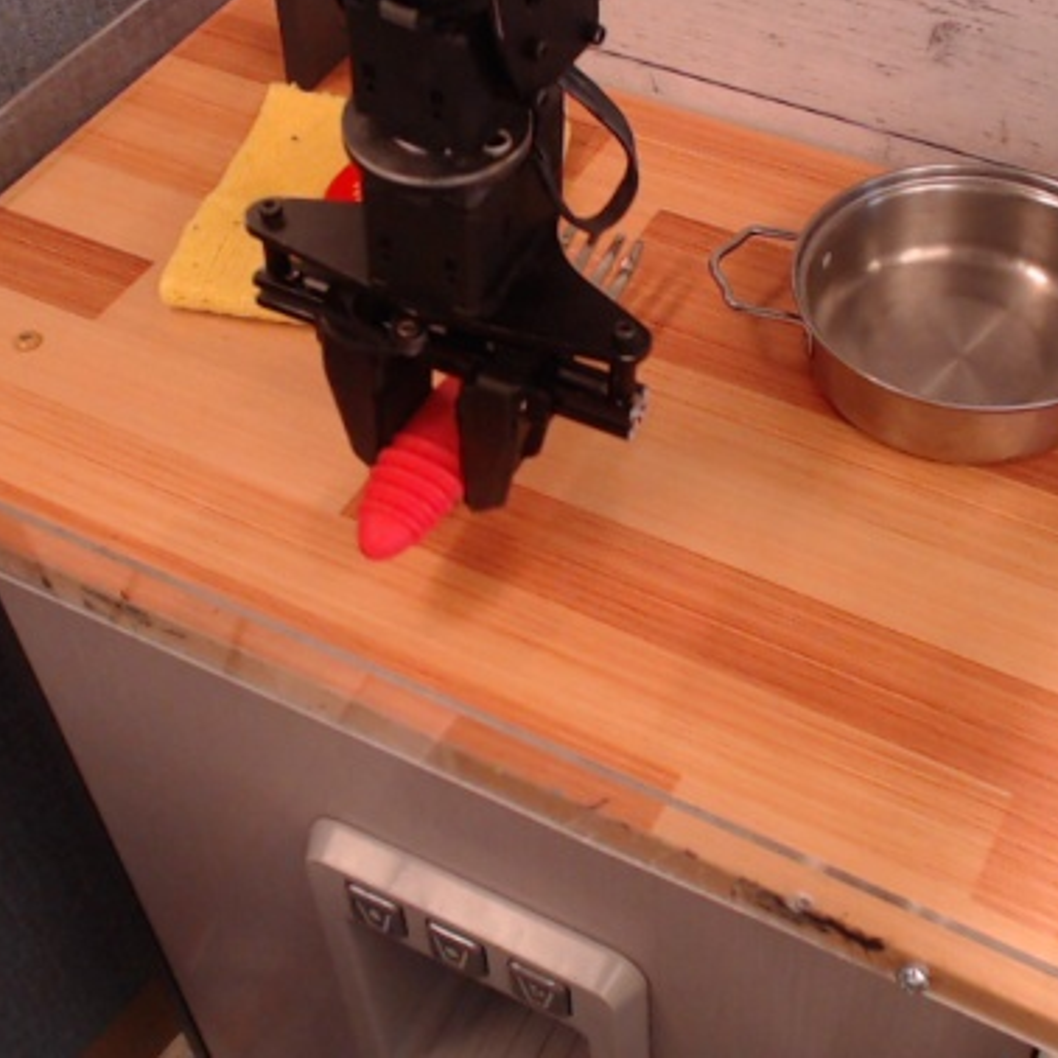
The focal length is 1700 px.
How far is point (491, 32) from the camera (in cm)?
33.3
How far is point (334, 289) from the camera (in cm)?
40.3
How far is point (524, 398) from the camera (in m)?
0.389
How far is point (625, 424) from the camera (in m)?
0.393
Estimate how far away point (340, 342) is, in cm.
40.1
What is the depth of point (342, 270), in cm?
39.0
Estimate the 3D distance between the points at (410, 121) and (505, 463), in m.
0.096
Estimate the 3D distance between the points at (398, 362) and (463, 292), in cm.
5.6
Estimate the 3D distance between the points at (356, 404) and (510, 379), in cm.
4.8
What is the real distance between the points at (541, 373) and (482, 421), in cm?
1.9
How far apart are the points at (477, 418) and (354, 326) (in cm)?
3.6
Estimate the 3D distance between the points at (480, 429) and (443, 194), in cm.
7.3
